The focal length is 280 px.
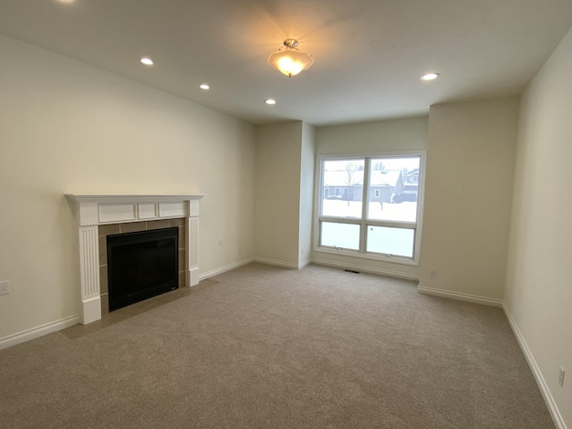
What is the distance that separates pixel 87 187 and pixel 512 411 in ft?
13.6

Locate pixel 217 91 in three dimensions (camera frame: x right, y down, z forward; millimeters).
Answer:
(-888, -1590, 3572)

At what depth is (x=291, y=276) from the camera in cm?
471

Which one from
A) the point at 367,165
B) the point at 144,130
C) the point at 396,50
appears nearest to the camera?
the point at 396,50

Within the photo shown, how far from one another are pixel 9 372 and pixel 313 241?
4453 millimetres

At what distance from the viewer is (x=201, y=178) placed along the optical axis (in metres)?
4.31

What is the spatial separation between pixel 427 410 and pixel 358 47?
9.30 ft

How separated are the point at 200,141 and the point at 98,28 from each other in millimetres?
2074

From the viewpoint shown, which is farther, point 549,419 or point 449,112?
point 449,112

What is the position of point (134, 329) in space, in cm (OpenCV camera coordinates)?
(-154, 117, 281)

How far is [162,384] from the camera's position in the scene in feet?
6.68

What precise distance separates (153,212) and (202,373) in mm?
2171

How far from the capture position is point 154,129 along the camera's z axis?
11.8 feet

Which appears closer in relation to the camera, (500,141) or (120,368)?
(120,368)

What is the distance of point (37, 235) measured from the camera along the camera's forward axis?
2.61m

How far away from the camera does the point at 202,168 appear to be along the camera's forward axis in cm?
433

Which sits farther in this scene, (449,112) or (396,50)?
(449,112)

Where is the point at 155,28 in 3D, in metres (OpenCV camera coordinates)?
(-1.04, -1.48, 2.19)

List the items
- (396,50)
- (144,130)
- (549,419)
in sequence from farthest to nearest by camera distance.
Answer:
(144,130)
(396,50)
(549,419)

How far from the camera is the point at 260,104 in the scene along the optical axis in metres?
4.07

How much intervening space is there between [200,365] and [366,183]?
13.1 ft

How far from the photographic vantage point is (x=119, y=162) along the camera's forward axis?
3.25 meters

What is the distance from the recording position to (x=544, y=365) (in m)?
2.10
